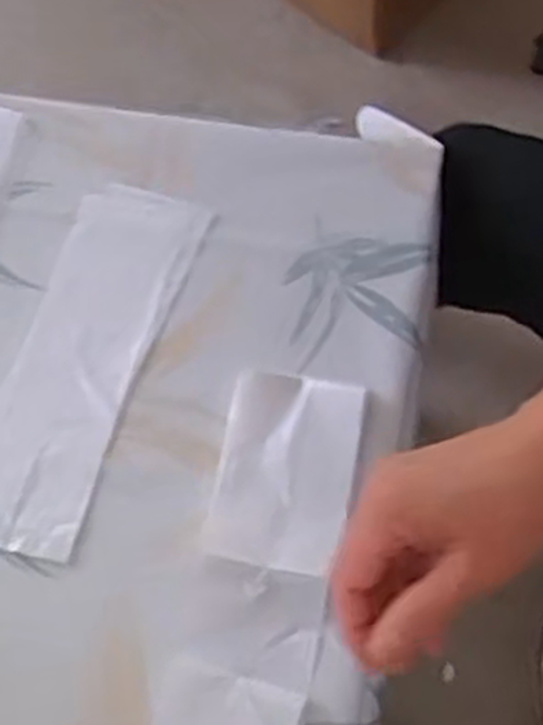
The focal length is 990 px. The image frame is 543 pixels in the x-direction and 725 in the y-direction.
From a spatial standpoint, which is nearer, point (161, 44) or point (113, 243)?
point (113, 243)

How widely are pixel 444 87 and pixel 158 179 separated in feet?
2.08

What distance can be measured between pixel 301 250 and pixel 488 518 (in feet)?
1.03

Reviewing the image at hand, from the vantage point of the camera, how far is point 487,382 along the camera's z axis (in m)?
1.04

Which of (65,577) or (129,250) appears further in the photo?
(129,250)

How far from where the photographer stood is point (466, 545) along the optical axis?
0.40 meters

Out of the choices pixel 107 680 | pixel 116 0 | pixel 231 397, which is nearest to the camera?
pixel 107 680

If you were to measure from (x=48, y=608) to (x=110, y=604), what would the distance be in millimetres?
36

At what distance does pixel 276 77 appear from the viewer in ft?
4.36

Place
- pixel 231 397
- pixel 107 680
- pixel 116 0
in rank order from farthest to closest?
pixel 116 0 → pixel 231 397 → pixel 107 680

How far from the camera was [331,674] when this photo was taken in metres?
0.57

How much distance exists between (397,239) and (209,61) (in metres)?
0.75

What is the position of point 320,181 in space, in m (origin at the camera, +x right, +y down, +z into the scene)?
(0.035, -0.127, 0.691)

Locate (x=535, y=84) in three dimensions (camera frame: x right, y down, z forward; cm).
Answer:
(33.6, -35.5, 122.8)

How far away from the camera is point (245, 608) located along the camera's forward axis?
581 millimetres

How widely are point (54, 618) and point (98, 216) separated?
0.27 metres

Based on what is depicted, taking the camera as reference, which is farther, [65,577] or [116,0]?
[116,0]

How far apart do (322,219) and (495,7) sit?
2.563 feet

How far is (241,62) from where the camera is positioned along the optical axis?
4.347 feet

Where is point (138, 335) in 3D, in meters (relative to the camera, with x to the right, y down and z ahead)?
(-0.087, -0.018, 0.661)

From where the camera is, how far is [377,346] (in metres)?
0.65

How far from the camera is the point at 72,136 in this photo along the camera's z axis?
0.72 meters

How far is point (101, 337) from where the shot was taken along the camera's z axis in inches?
26.03
